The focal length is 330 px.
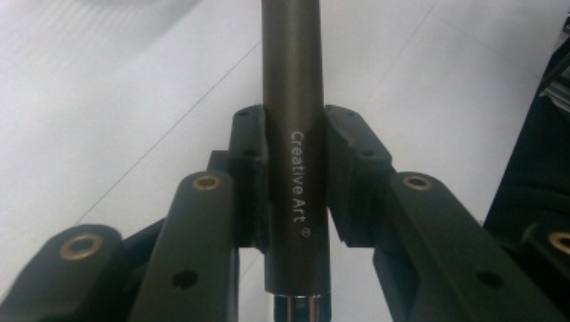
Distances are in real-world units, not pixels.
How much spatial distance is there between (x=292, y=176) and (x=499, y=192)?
0.21m

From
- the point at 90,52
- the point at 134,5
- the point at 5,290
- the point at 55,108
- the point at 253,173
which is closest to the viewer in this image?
the point at 253,173

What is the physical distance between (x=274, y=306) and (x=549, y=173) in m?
0.26

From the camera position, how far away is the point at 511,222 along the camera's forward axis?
0.22 m

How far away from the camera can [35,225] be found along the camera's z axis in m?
0.18

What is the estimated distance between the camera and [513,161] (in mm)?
250

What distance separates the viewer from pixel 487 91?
26.8 centimetres

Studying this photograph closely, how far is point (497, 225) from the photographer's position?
0.722ft

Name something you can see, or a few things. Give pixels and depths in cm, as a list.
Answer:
- white table (101, 113): 20.9 cm

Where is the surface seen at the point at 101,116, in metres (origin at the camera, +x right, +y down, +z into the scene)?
(-0.119, -0.029, 0.208)

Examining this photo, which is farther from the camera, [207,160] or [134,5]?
[134,5]

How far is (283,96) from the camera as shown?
88 millimetres

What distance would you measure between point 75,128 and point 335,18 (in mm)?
211

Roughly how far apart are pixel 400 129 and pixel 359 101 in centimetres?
3.6

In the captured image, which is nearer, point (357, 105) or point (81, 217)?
point (81, 217)

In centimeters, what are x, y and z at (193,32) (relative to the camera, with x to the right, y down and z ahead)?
(-6.9, -9.7, 24.6)

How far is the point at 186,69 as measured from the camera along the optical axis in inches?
9.15

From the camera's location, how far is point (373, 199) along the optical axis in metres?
0.08
